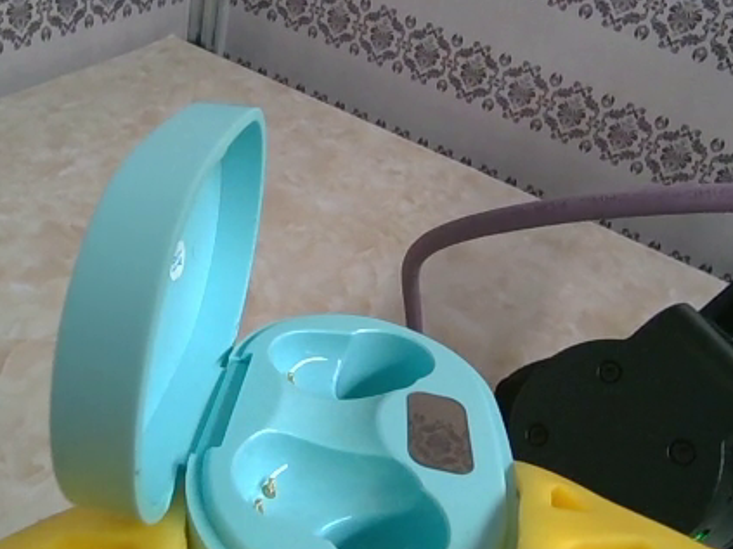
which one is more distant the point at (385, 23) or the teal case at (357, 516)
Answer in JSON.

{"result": "point at (385, 23)"}

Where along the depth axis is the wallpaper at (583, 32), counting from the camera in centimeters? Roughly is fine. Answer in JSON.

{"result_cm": 71}

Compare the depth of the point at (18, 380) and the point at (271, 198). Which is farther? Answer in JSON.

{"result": "point at (271, 198)"}

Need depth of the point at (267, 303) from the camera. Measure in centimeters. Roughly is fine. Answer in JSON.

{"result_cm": 51}

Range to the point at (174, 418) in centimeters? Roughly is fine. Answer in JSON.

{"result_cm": 8}

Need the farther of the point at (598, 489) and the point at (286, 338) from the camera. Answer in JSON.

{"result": "point at (598, 489)"}

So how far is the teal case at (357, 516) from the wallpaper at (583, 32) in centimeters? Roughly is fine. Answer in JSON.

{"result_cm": 73}

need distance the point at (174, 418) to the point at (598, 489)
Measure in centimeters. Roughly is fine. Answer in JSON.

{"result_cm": 13}

